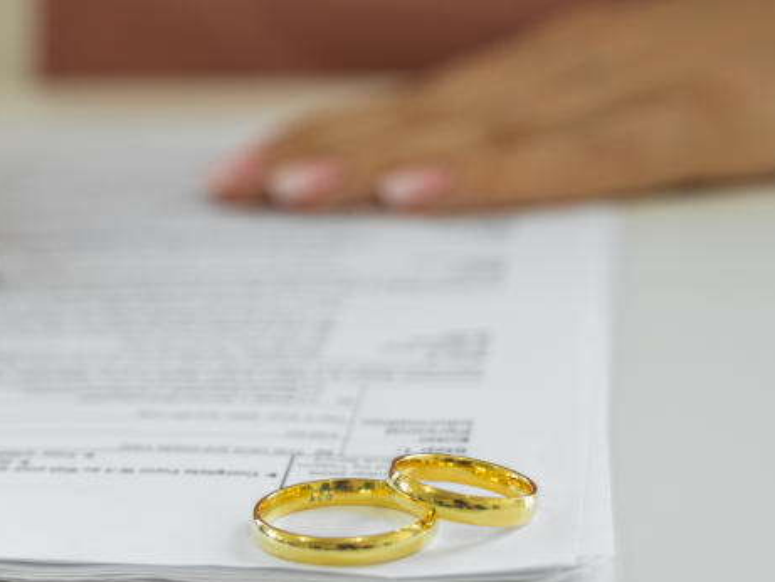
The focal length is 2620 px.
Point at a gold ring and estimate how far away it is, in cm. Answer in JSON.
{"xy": [342, 544], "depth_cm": 35.0}
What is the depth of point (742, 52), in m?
0.54
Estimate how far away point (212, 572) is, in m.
0.35
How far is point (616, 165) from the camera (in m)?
0.52
